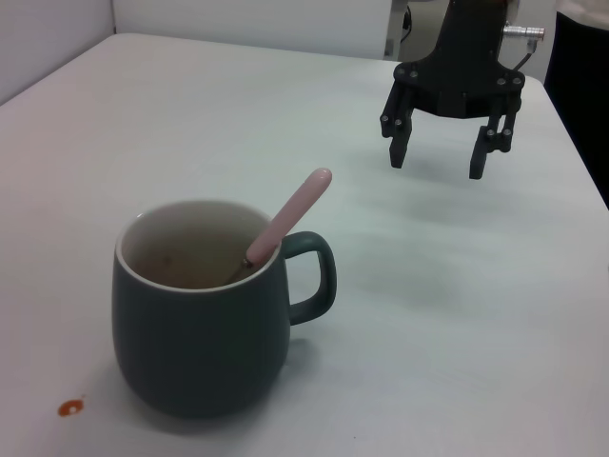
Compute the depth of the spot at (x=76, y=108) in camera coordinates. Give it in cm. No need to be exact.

61cm

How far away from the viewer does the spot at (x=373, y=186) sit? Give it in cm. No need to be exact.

51cm

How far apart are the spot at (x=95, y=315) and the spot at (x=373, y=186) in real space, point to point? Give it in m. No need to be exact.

0.26m

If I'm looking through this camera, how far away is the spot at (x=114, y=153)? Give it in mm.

528mm

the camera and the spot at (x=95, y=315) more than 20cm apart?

yes

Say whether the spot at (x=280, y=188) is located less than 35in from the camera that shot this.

yes

